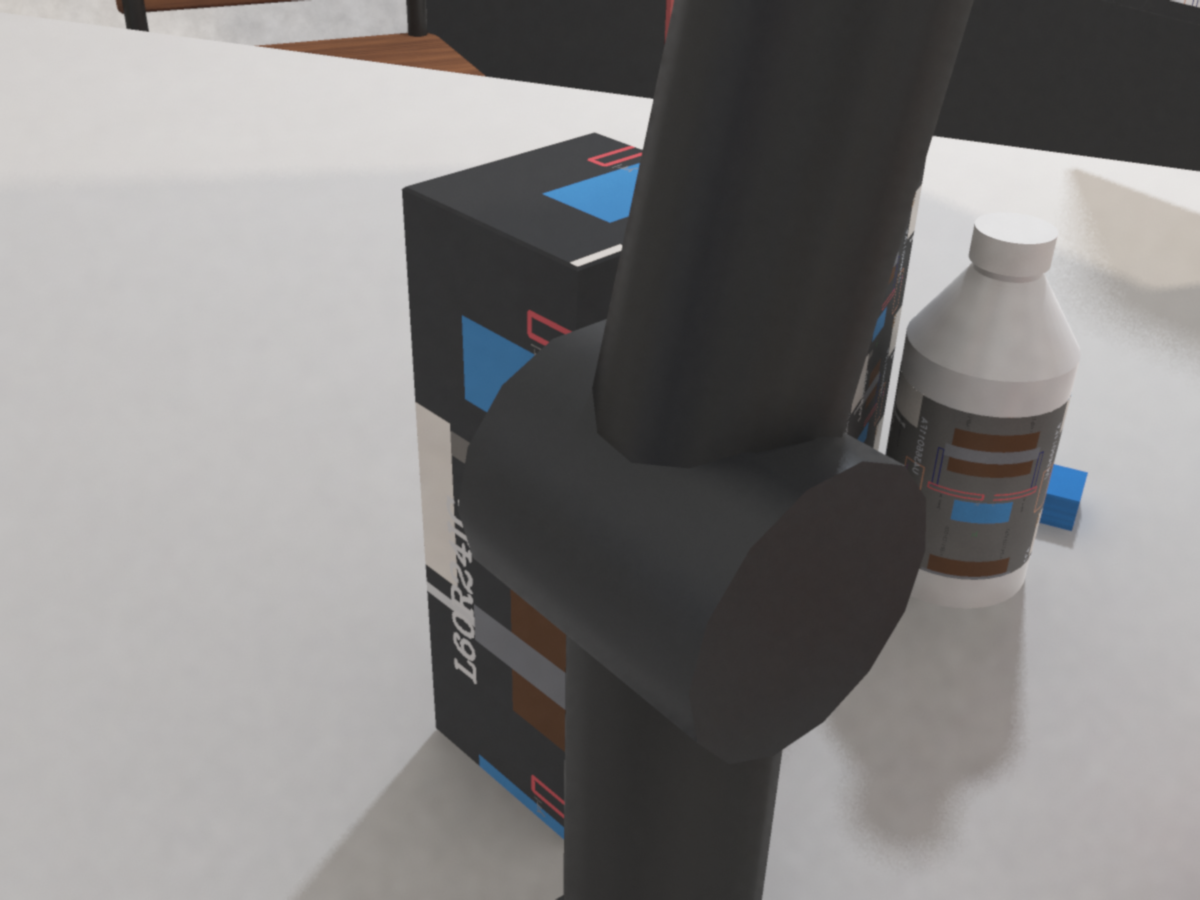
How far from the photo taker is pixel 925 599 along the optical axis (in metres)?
0.532

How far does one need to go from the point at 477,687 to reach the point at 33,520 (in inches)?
10.07

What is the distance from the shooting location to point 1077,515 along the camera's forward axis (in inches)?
23.15

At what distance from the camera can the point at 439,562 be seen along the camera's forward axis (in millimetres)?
416

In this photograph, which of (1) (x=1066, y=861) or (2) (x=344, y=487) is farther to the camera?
(2) (x=344, y=487)

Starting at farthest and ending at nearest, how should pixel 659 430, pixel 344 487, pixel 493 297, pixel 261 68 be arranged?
pixel 261 68 > pixel 344 487 > pixel 493 297 > pixel 659 430

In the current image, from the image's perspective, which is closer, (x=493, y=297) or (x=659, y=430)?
(x=659, y=430)

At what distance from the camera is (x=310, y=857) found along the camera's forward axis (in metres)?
0.415

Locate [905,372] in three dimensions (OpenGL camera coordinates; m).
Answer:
(0.120, 0.030, -0.504)

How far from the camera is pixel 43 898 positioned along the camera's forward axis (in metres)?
0.399

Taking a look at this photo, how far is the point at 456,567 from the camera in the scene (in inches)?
16.10

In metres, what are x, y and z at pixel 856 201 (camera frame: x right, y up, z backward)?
(0.042, 0.040, -0.208)

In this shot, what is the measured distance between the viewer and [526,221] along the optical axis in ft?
1.098

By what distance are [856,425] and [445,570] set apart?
0.638ft

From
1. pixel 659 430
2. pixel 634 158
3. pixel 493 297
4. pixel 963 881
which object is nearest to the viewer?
pixel 659 430

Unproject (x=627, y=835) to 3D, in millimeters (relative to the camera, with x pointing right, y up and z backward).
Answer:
(6, -82, -272)

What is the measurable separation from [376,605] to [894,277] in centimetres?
24.8

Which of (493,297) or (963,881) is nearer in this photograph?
(493,297)

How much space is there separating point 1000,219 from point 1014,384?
0.063 metres

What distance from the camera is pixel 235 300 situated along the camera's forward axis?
75.6cm

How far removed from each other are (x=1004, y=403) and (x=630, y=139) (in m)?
0.598

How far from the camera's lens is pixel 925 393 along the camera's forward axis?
0.492 metres

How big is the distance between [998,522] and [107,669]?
0.349 metres
